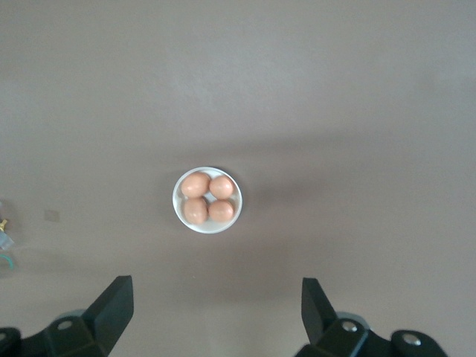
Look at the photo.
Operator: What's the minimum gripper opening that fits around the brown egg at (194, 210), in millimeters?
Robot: 39 mm, roughly.
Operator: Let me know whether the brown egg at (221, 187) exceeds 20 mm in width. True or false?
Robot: True
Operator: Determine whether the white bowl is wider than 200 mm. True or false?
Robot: False
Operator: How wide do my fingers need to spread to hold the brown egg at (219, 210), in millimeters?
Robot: The brown egg at (219, 210): about 45 mm.
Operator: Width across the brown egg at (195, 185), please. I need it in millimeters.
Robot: Close to 47 mm.
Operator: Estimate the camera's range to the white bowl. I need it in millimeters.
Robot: 516 mm.
